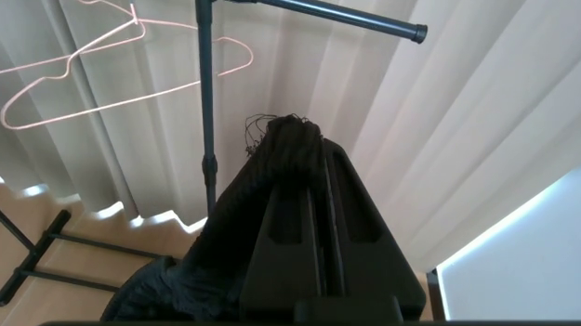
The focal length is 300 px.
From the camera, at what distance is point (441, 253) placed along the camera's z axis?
1.278m

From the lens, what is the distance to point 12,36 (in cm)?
76.8

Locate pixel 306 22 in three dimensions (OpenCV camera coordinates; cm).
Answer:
(3.4, -30.3, 64.8)

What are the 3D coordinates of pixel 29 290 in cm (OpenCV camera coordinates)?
(-100.1, 48.8, 114.3)

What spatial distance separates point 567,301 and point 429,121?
0.607 meters

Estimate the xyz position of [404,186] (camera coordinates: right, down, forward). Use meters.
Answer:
(0.375, 0.076, 0.988)

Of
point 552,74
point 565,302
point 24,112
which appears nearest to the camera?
point 552,74

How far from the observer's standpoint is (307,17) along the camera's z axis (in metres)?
0.640

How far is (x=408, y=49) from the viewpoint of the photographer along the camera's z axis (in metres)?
0.649

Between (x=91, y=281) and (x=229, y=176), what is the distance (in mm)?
740

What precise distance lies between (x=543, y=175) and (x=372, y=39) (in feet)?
2.182

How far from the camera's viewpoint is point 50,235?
4.154 feet

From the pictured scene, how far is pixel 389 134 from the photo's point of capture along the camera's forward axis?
0.834 meters

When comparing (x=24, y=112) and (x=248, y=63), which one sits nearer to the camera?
(x=248, y=63)

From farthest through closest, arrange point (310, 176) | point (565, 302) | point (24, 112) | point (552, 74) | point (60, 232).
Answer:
point (60, 232) > point (24, 112) > point (565, 302) > point (552, 74) > point (310, 176)

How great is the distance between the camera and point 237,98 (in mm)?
802

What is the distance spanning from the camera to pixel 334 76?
0.731m

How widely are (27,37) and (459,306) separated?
1.696 meters

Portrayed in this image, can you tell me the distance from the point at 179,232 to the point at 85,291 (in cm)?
41.4

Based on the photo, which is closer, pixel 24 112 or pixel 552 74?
pixel 552 74

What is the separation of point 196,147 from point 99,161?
45.1 centimetres

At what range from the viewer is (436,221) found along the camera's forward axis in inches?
43.66

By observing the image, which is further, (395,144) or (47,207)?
(47,207)
